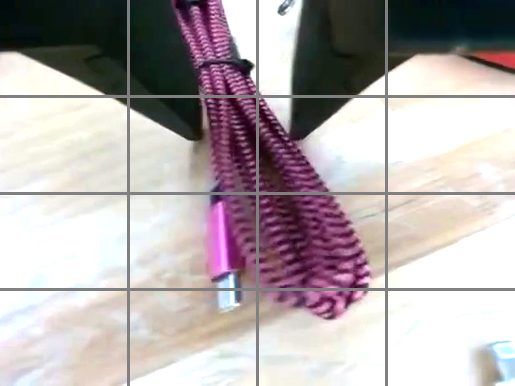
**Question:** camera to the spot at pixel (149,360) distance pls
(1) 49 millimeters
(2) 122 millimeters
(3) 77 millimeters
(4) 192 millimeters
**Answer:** 3

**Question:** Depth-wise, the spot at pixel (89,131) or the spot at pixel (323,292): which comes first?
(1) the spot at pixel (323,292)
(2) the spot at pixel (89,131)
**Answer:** 1

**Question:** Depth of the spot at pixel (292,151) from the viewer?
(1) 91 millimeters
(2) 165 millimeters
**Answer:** 1

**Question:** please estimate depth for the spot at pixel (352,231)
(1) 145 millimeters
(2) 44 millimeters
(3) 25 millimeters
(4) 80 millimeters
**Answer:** 4

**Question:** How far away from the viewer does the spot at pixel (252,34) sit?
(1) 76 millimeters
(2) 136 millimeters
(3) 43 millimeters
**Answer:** 2

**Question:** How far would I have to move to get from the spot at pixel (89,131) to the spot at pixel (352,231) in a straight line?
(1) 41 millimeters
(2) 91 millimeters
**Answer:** 2

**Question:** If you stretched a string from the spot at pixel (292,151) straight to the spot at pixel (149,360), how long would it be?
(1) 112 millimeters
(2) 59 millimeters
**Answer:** 2

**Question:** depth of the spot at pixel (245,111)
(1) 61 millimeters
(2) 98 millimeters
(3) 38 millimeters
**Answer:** 2

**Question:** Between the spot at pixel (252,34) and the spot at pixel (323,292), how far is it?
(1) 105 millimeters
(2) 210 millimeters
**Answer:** 1

